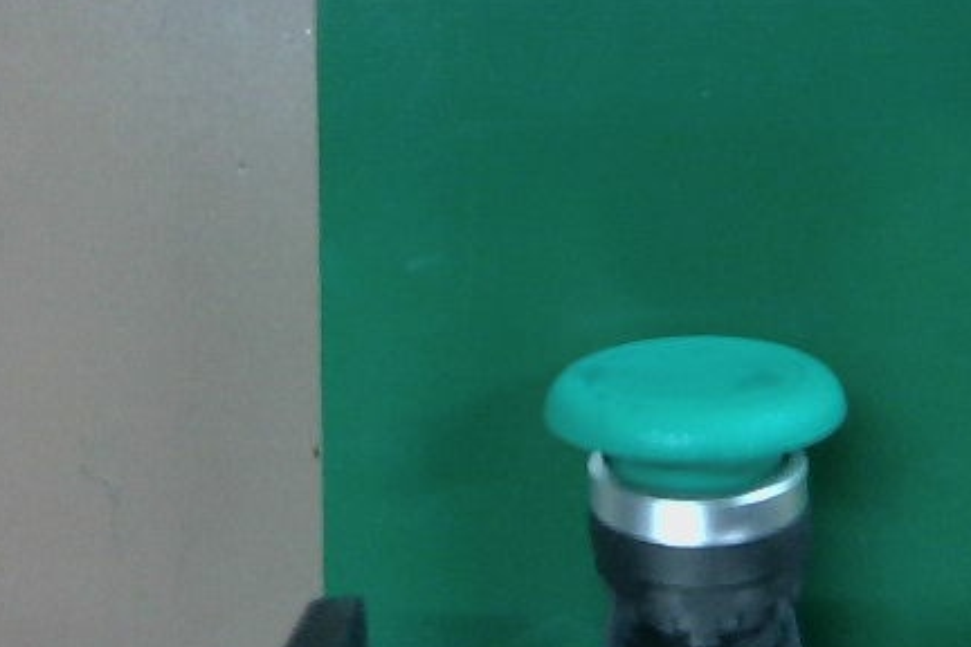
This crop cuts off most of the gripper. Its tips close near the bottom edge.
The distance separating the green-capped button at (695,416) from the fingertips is 1.5 in.
